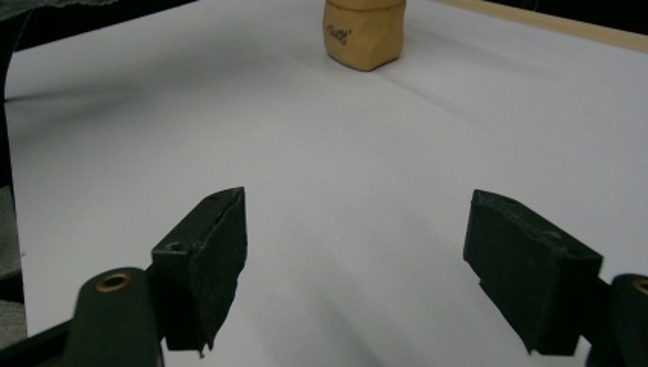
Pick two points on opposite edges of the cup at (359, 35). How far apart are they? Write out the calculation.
Actual size ~ 7.7 cm
Edges: (324, 35), (402, 35)
Size in pixels = 402 - 324 = 78 px
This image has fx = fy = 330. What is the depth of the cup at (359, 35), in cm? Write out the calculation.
Depth = focal length * actual size / size in pixels = 330 * 7.7 / 78 = 32.6 cm
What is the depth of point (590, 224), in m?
0.18
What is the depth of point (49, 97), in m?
0.36
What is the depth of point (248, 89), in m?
0.33
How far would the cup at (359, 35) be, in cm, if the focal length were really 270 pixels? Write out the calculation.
Depth = focal length * actual size / size in pixels = 270 * 7.7 / 78 = 26.7 cm
